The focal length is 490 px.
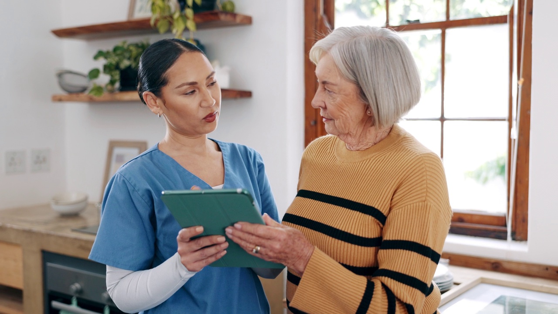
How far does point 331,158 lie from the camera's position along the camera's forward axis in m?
1.35

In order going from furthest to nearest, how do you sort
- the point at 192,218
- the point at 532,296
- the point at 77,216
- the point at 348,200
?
1. the point at 77,216
2. the point at 532,296
3. the point at 348,200
4. the point at 192,218

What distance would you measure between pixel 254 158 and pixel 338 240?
0.42 meters

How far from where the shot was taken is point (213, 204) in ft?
3.17

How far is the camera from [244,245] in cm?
104

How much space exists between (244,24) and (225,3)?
0.13 m

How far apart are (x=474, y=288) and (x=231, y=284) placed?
36.5 inches

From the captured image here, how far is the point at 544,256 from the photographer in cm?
184

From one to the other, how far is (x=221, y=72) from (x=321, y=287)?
1388 mm

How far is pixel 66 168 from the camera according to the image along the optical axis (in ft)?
10.1

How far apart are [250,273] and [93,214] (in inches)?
64.2

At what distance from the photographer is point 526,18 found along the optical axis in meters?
1.85

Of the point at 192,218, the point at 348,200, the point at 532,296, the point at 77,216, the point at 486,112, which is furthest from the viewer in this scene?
the point at 77,216

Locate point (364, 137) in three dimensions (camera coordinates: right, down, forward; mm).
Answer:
(218, -49, 1260)

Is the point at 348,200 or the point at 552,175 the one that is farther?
the point at 552,175

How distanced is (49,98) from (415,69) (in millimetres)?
2485

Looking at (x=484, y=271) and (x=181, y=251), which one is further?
(x=484, y=271)

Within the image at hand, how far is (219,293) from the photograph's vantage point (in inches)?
50.9

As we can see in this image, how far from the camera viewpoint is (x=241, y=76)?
7.80 feet

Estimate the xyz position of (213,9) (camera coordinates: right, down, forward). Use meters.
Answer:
(-0.30, -0.67, 2.26)

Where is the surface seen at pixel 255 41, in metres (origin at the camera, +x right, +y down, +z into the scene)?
(-0.11, -0.54, 2.32)

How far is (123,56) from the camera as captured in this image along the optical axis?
2516mm

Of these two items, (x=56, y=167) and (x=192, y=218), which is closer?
(x=192, y=218)
